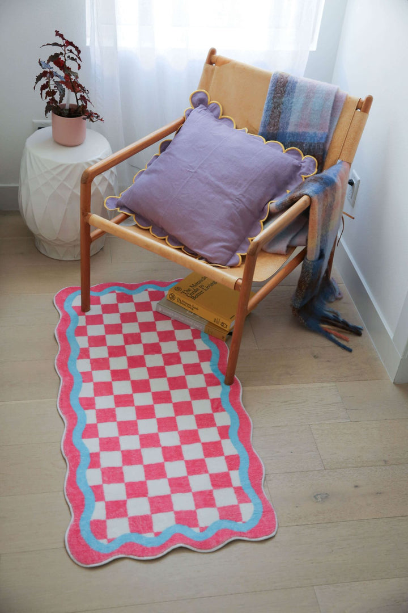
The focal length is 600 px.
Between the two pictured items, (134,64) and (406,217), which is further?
(134,64)

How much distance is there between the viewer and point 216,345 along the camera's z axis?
193cm

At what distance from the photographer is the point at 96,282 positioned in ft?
7.00

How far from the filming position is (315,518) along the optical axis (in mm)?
1497

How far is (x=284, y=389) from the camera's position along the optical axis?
182 centimetres

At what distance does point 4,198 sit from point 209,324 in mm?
1061

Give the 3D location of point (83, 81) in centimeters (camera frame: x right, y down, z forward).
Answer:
(-45, -83, 223)

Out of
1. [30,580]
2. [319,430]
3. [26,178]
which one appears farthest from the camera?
[26,178]

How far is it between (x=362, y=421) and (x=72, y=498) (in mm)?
842

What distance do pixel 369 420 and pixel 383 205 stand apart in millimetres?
706

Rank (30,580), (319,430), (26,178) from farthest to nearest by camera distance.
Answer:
(26,178)
(319,430)
(30,580)

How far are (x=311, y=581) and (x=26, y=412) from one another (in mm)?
858

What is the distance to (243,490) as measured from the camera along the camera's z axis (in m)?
1.53

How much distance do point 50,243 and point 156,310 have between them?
474mm

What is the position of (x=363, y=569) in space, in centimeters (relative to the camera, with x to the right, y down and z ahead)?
(37, 61, 141)

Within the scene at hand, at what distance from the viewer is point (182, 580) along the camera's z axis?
1352 millimetres

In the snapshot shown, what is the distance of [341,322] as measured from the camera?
2045mm

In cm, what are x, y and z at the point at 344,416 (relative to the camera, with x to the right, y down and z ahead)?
(41, 32, 176)

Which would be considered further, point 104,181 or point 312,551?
point 104,181

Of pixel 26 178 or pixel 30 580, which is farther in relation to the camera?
pixel 26 178

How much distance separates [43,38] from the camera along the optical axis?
2.11m

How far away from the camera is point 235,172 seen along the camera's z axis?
71.2 inches

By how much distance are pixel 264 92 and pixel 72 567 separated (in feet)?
4.88
